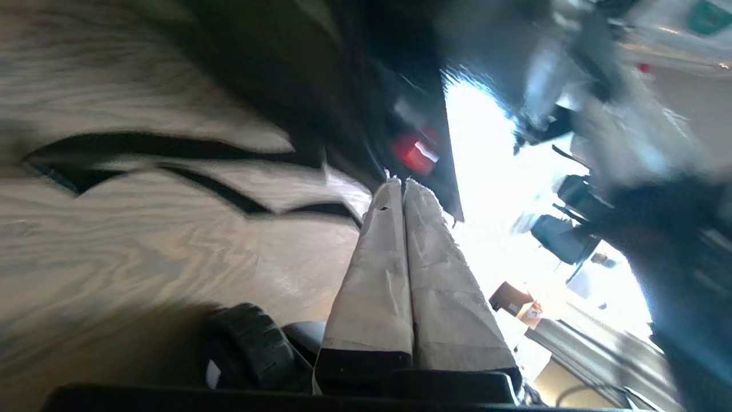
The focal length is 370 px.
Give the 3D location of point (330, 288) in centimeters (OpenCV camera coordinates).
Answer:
(-8.1, 15.5, 74.3)

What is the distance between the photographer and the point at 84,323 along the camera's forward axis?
1.190 feet

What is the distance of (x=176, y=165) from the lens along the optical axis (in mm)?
351

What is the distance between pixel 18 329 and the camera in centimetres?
31.7

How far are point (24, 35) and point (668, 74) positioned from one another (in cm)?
120.1

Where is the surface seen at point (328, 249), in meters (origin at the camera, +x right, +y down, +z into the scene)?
(-0.074, 0.067, 0.659)

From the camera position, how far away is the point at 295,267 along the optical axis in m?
0.608

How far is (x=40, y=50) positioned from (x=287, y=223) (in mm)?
334

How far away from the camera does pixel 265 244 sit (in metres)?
0.517

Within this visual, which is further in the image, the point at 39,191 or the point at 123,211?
the point at 123,211

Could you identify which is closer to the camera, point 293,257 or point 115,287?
point 115,287

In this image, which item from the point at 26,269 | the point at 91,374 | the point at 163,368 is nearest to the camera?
the point at 26,269

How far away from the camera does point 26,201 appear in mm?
273

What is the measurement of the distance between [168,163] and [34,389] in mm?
262

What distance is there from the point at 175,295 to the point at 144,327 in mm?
47

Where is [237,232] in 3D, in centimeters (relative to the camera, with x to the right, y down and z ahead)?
(-16.6, 2.6, 46.1)

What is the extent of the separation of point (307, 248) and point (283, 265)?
50mm

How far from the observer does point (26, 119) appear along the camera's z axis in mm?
249

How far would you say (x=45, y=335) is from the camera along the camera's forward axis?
33.9cm

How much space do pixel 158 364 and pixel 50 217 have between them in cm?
26.9

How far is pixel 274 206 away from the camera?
0.490 m

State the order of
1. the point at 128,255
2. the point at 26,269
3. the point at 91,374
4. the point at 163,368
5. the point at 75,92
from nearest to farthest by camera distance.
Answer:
the point at 75,92 → the point at 26,269 → the point at 128,255 → the point at 91,374 → the point at 163,368

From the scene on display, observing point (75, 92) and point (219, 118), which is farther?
point (219, 118)
